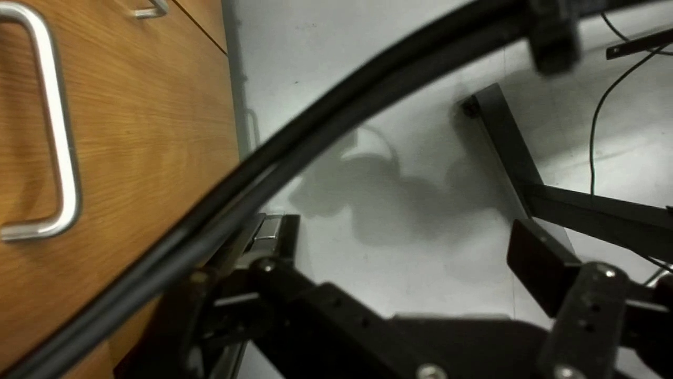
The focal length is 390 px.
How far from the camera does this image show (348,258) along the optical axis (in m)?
1.023

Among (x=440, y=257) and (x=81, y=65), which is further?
(x=440, y=257)

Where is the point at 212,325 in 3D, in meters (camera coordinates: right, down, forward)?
(-0.033, 0.036, 0.103)

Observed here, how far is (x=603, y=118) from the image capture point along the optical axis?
1.010 m

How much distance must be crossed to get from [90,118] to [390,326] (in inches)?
10.66

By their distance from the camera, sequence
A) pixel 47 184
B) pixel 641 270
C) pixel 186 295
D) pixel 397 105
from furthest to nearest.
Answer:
pixel 641 270 → pixel 397 105 → pixel 47 184 → pixel 186 295

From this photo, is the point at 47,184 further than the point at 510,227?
No

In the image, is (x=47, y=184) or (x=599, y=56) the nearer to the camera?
(x=47, y=184)

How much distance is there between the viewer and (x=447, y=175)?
1014 millimetres

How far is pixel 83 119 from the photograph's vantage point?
0.852 ft

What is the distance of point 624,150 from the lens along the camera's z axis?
1021 millimetres

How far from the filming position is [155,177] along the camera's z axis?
37.4 cm

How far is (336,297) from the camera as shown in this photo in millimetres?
94

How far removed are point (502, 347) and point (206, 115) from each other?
57.1 centimetres

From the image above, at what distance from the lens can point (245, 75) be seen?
0.968 m

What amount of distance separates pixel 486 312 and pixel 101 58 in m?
1.061

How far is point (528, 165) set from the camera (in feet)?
3.055

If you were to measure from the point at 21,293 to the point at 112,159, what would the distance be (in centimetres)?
13.9

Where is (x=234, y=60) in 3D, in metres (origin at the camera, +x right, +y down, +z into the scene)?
(-0.256, -0.322, 0.964)

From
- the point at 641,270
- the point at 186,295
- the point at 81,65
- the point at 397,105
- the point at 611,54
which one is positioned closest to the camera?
the point at 186,295

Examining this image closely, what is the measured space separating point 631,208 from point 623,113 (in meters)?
0.512

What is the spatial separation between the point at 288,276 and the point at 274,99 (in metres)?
0.913

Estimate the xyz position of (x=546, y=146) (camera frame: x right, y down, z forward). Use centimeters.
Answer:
(55.0, -11.2, 101.2)
